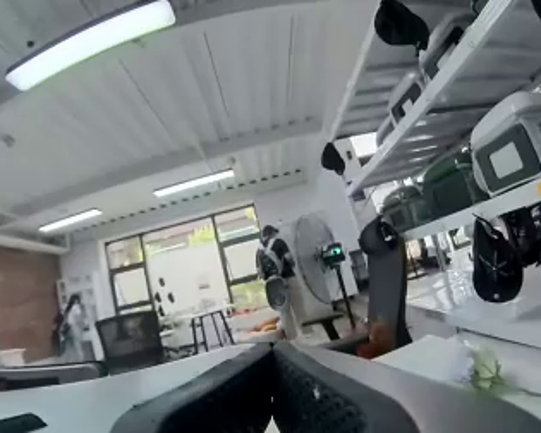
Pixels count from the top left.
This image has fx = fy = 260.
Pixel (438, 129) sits 107.4 centimeters from the camera.
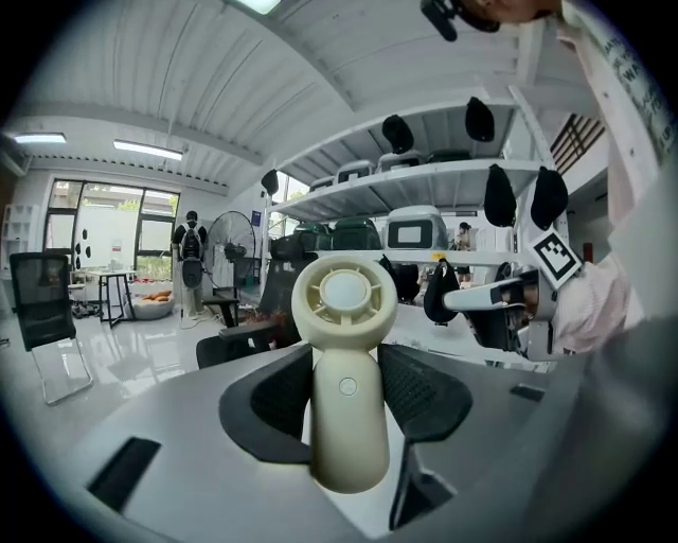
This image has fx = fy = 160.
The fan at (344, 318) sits 9.0 centimeters from the camera.
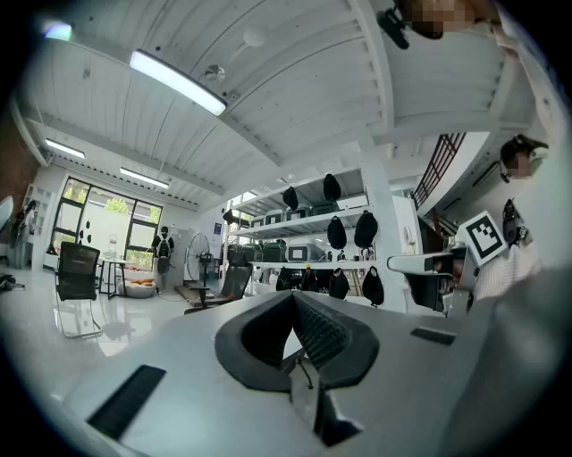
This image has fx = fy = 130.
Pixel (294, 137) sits 194.0 centimeters from the camera.
